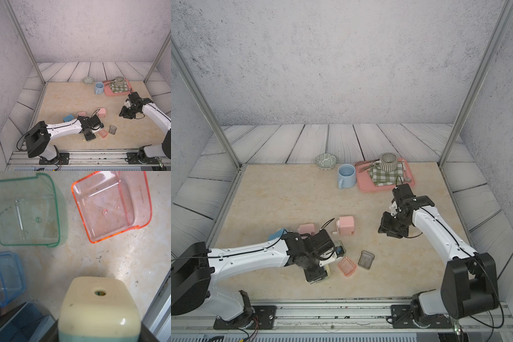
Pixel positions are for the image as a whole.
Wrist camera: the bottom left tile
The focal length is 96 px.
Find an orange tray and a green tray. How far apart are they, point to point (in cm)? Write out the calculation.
Orange tray: pixel (111, 206), depth ≈ 10.6 cm
Green tray: pixel (25, 211), depth ≈ 10.6 cm
Offset in the image plane ≈ 9.5 cm
Depth offset = 10.6 - 10.6 = 0.0 cm
Straight-line distance = sqrt(offset in the image plane^2 + depth offset^2) = sqrt(9.5^2 + 0.0^2) = 9.5 cm
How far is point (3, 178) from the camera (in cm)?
9.9
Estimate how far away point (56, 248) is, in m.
0.12
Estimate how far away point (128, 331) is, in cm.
5.7
